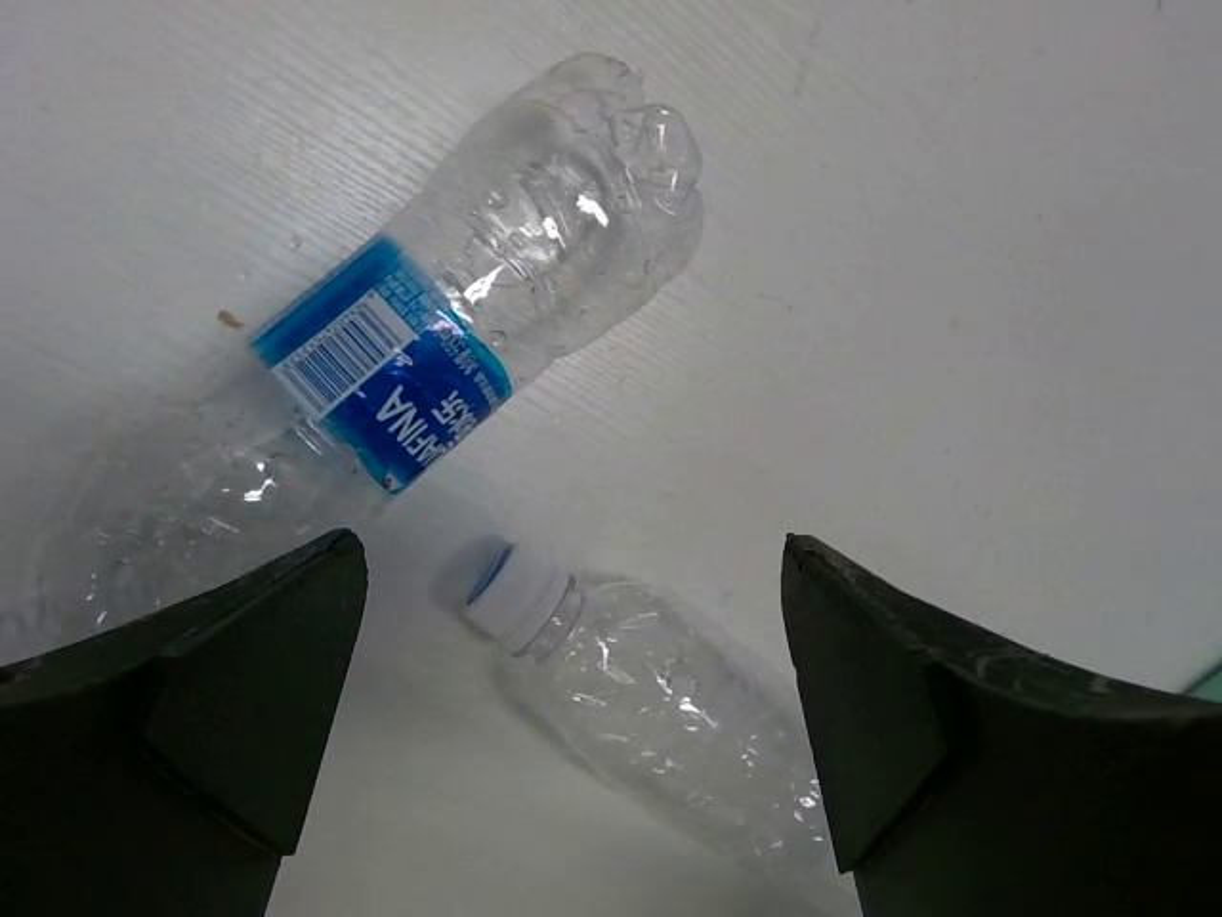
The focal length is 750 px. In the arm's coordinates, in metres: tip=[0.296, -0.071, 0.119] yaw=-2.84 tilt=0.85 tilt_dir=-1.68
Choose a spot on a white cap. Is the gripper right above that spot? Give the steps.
White cap: pixel (516, 600)
Spot straight below the gripper: (449, 477)
Gap right in the picture ~ 0.022 m
Gap up in the picture ~ -0.046 m
Picture right, in the arm's axes = (cos(yaw), sin(yaw)) = (cos(-2.84), sin(-2.84)) = (-0.955, -0.297)
Picture up, in the arm's axes = (-sin(yaw), cos(yaw)) = (0.297, -0.955)
Move = gap right * picture right + gap up * picture up = 0.022 * (-0.955, -0.297) + (-0.046) * (0.297, -0.955) = (-0.035, 0.037) m
New position = tip + move = (0.296, -0.071) + (-0.035, 0.037) = (0.261, -0.034) m
Distance to move = sqrt((-0.035)**2 + 0.037**2) = 0.051 m
Lined up (within 0.02 m)? 0.051 >= 0.02, so no
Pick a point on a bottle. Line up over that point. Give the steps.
Bottle: pixel (558, 218)
Spot straight below the gripper: (449, 477)
Gap right in the picture ~ 0.038 m
Gap up in the picture ~ 0.086 m
Picture right, in the arm's axes = (cos(yaw), sin(yaw)) = (cos(-2.84), sin(-2.84)) = (-0.955, -0.297)
Picture up, in the arm's axes = (-sin(yaw), cos(yaw)) = (0.297, -0.955)
Move = gap right * picture right + gap up * picture up = 0.038 * (-0.955, -0.297) + 0.086 * (0.297, -0.955) = (-0.011, -0.093) m
New position = tip + move = (0.296, -0.071) + (-0.011, -0.093) = (0.285, -0.164) m
Distance to move = sqrt((-0.011)**2 + (-0.093)**2) = 0.094 m
Lined up already (within 0.02 m)? 0.094 >= 0.02, so no
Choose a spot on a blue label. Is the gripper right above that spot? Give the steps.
Blue label: pixel (375, 354)
Spot straight below the gripper: (449, 477)
Gap right in the picture ~ -0.031 m
Gap up in the picture ~ 0.039 m
Picture right, in the arm's axes = (cos(yaw), sin(yaw)) = (cos(-2.84), sin(-2.84)) = (-0.955, -0.297)
Picture up, in the arm's axes = (-sin(yaw), cos(yaw)) = (0.297, -0.955)
Move = gap right * picture right + gap up * picture up = -0.031 * (-0.955, -0.297) + 0.039 * (0.297, -0.955) = (0.041, -0.028) m
New position = tip + move = (0.296, -0.071) + (0.041, -0.028) = (0.337, -0.099) m
Distance to move = sqrt(0.041**2 + (-0.028)**2) = 0.050 m
Lined up (within 0.02 m)? 0.050 >= 0.02, so no
